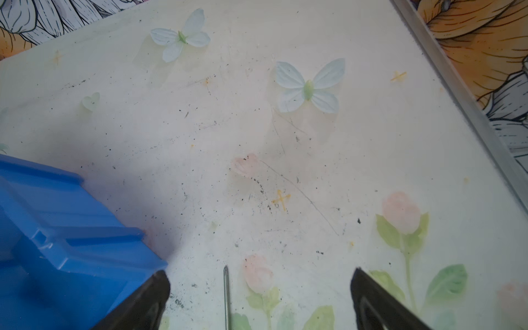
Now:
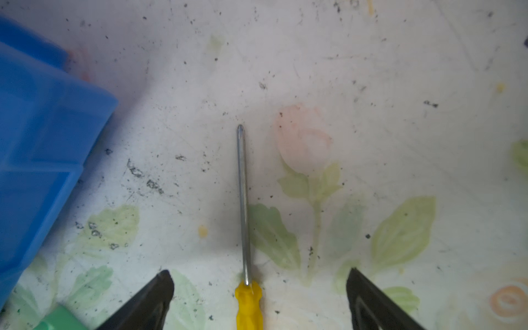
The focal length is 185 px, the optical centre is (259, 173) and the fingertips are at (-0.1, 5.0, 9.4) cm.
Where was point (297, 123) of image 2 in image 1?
[254, 264]
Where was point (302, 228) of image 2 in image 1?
[261, 328]
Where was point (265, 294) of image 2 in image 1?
out of view
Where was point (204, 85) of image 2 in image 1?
[208, 245]
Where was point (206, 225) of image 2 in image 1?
[206, 327]
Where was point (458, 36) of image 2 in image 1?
[326, 219]
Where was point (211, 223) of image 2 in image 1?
[209, 326]
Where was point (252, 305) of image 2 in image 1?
out of view
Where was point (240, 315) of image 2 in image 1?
out of view
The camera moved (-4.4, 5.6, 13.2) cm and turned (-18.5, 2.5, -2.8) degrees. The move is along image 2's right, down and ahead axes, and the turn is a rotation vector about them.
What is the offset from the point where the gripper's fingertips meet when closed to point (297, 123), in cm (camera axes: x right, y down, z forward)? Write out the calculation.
Match in image 1: (254, 264)
Lens distortion: small, but non-square pixels can throw off triangulation
Depth by eye ≈ 11.8 cm
Right of the camera ≈ 2.5 cm
Down from the camera ≈ -3.0 cm
From the fingertips = (right, down, depth) - fingertips = (2.5, -3.0, 11.8) - (-0.1, 5.0, 9.4) = (2.6, -8.0, 2.4) cm
Would closing now pinch that exact spot? no
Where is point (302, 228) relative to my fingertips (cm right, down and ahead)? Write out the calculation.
Match in image 1: (261, 328)
Lens distortion: small
Without the rotation = (261, 328) rotated by (18.5, -2.5, 2.8) degrees = (248, 246)
Shift in x = 248 - 302 = -54 px
Pixels from centre = 248 - 259 = -11 px
Depth = (focal length * move right - pixels from centre * move ahead) / shift = (185 * (-4.4) - (-11) * 13.2) / (-54) = (-814 - (-145.2)) / (-54) = -668.8 / (-54) = 12.4 cm
Right of the camera ≈ 2.9 cm
Down from the camera ≈ 3.4 cm
From the fingertips = (right, down, depth) - fingertips = (2.9, 3.4, 12.4) - (-0.1, 5.0, 9.4) = (3.0, -1.6, 3.0) cm
Would closing now pinch that exact spot? no
